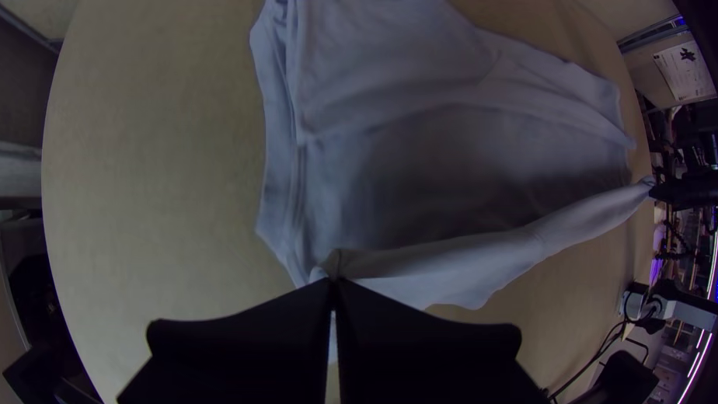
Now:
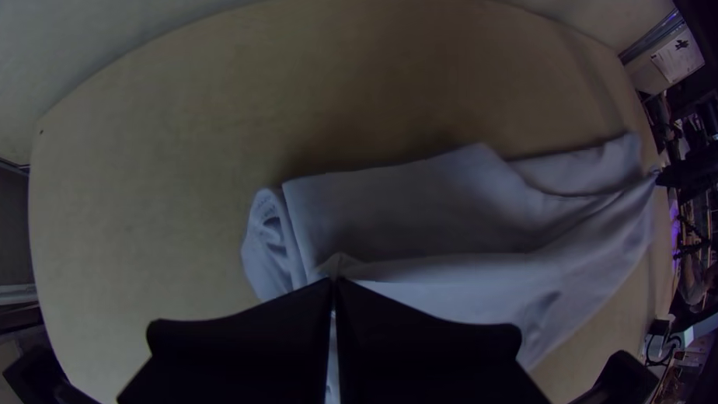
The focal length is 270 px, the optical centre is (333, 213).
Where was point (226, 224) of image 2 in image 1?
[245, 21]
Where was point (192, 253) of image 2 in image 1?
[212, 38]
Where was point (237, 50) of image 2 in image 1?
out of view
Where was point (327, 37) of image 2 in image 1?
out of view
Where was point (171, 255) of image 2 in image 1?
[194, 41]
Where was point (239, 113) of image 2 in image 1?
out of view
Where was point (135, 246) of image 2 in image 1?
[165, 40]
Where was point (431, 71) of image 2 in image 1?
out of view
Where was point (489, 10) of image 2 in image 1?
out of view
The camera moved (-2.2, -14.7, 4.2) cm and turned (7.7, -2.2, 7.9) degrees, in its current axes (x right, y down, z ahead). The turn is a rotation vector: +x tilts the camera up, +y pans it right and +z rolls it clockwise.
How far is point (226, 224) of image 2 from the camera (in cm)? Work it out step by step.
Same point in image 1: (245, 21)
Lens distortion: too large to triangulate
Depth by eye: about 17.8 cm
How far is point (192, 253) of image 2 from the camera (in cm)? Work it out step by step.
Same point in image 1: (212, 38)
Lens distortion: too large to triangulate
Depth by eye: about 17.3 cm
